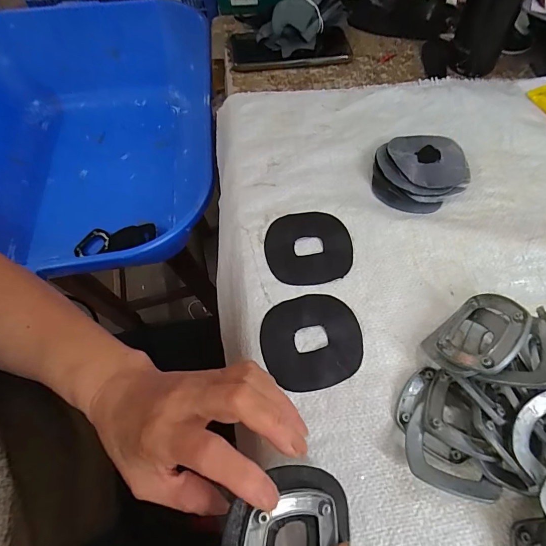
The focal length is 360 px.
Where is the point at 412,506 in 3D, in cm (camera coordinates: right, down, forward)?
(9.5, 15.7, 24.6)

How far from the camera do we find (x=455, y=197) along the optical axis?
357mm

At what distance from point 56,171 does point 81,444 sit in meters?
0.647

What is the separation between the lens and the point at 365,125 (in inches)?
16.39

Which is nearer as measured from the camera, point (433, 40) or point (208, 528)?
point (208, 528)

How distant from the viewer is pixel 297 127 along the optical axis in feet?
1.387

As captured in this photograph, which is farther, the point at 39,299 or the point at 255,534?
the point at 39,299

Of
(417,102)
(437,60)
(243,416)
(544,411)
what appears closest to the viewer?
(243,416)

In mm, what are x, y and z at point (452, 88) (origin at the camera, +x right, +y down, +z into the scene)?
(233, -239, 432)

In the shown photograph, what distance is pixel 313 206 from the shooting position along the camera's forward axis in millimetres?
359

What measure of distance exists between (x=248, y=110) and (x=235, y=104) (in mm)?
21

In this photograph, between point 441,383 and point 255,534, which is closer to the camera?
point 255,534

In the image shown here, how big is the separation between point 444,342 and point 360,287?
3.31 inches

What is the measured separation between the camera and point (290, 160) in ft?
1.293

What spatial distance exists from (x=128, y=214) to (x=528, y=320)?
0.724 m

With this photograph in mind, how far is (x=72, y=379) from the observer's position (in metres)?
0.266

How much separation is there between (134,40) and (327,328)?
80.0 centimetres

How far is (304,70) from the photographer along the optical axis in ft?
1.549

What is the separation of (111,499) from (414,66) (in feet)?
1.989

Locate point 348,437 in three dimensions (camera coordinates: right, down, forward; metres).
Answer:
(0.057, 0.120, 0.267)

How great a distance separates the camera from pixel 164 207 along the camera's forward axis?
72.9 centimetres

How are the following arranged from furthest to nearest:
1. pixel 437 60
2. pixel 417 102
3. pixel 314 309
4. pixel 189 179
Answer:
pixel 189 179
pixel 437 60
pixel 417 102
pixel 314 309

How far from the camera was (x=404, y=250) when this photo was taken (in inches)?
13.14
